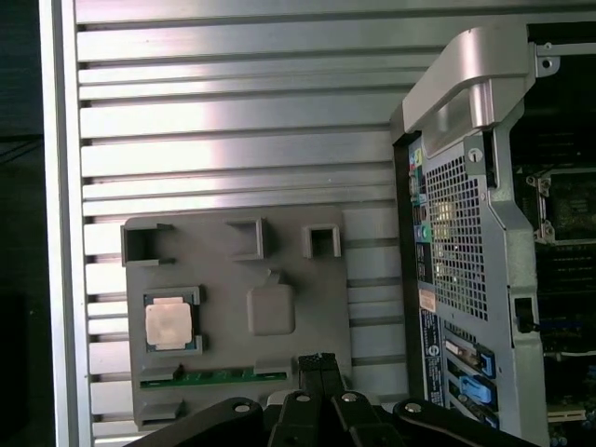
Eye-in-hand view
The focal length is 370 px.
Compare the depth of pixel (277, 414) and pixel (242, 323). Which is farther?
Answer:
Pixel (242, 323).
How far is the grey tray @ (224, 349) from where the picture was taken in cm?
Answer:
~36.5 centimetres.
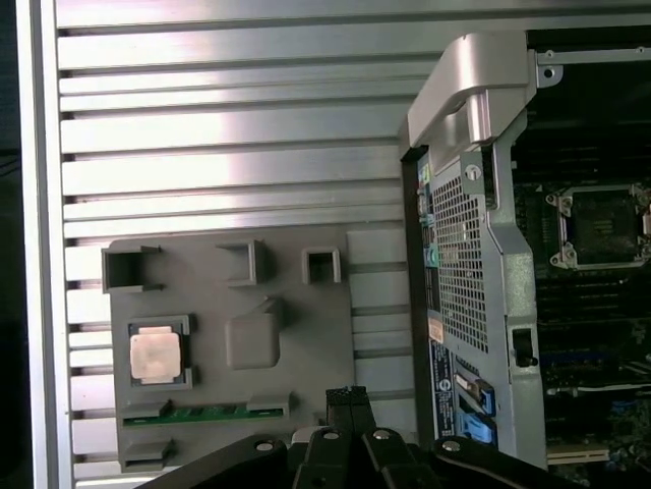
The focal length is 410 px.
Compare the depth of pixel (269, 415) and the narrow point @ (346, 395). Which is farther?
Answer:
Pixel (269, 415).
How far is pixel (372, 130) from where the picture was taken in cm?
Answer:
~38.2 centimetres.
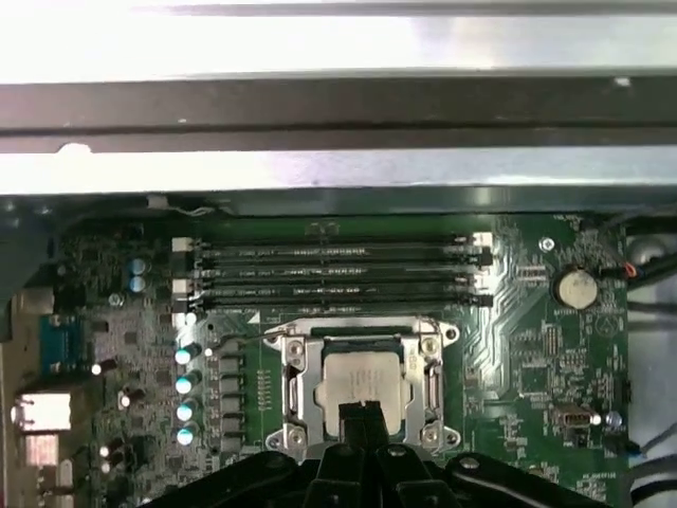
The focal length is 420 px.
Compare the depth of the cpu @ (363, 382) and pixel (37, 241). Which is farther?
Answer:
The cpu @ (363, 382).
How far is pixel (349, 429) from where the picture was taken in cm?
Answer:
~13.4 centimetres.
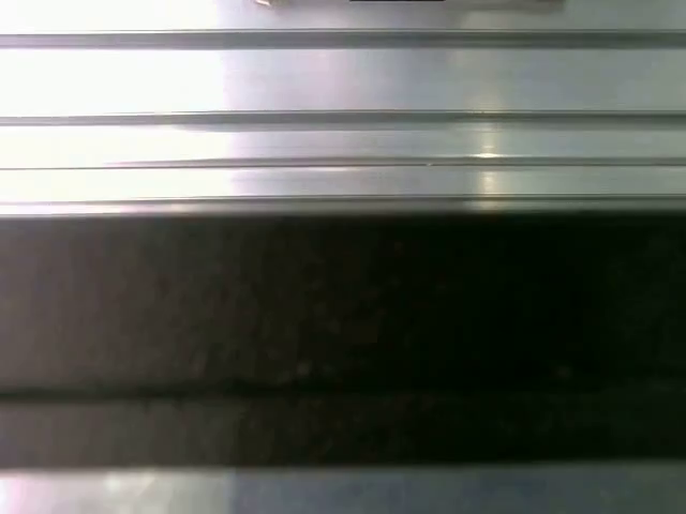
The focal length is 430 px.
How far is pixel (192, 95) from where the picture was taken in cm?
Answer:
~19.7 centimetres.
